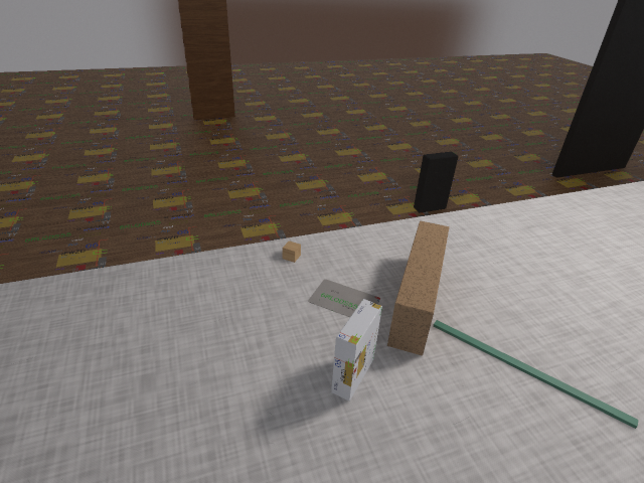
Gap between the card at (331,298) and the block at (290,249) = 5.9 cm
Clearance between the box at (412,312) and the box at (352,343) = 2.8 cm
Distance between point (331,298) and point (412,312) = 13.7 cm
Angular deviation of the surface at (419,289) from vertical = 90 degrees
